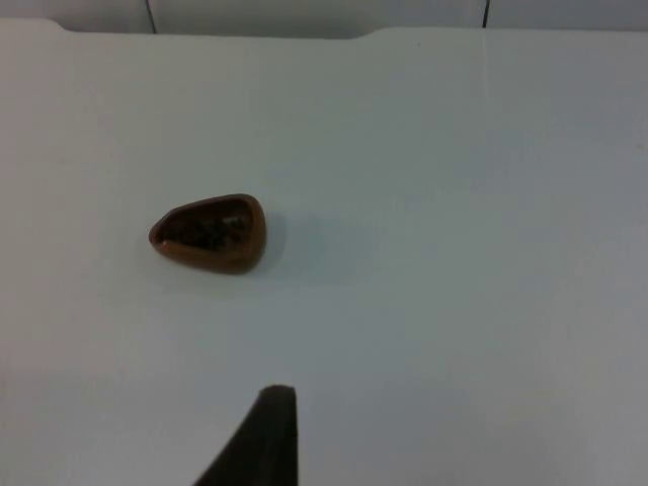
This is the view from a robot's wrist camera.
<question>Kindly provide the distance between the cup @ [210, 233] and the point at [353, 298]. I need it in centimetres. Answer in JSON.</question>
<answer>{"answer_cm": 13.5}</answer>
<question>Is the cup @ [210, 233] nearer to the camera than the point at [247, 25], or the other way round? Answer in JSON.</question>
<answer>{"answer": "cup @ [210, 233]"}</answer>
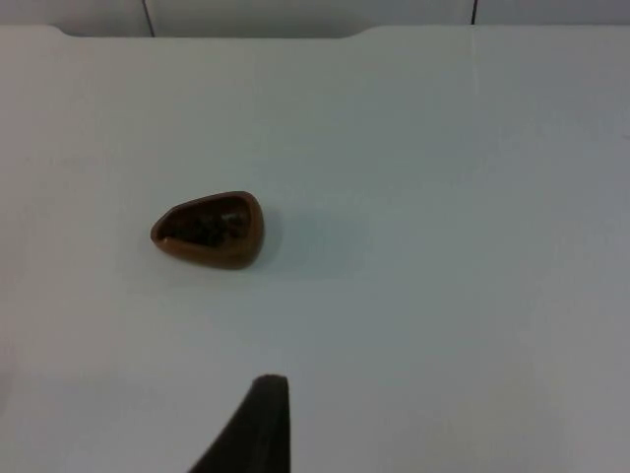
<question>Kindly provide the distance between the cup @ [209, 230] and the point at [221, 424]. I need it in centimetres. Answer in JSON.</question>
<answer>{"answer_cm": 17.5}</answer>
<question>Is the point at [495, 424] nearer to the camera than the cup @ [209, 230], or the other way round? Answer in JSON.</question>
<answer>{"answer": "point at [495, 424]"}</answer>
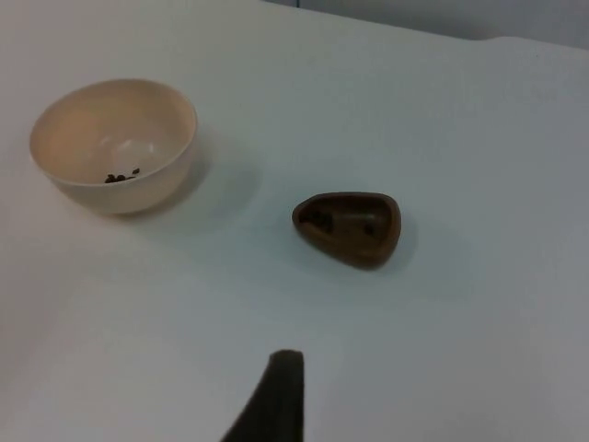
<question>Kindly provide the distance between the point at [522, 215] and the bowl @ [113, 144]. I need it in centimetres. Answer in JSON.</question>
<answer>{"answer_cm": 39.6}</answer>
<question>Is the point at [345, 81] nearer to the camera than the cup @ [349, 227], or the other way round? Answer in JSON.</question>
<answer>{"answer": "cup @ [349, 227]"}</answer>
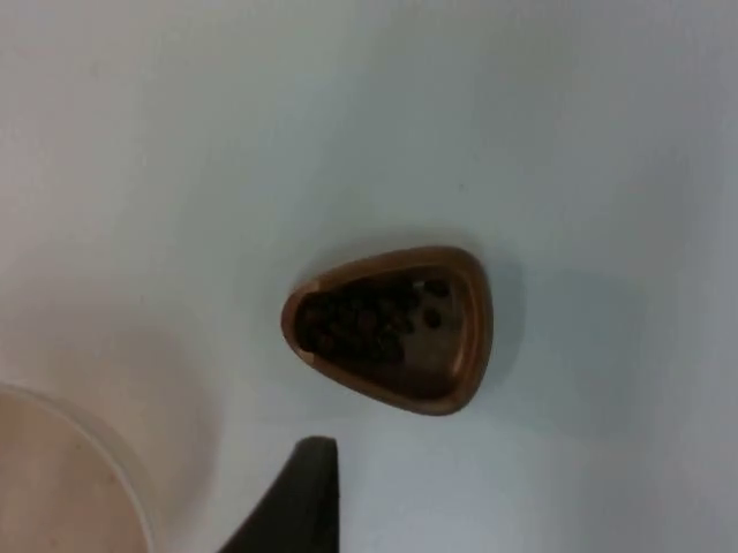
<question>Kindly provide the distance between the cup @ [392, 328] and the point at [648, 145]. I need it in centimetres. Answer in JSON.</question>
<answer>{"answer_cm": 14.1}</answer>
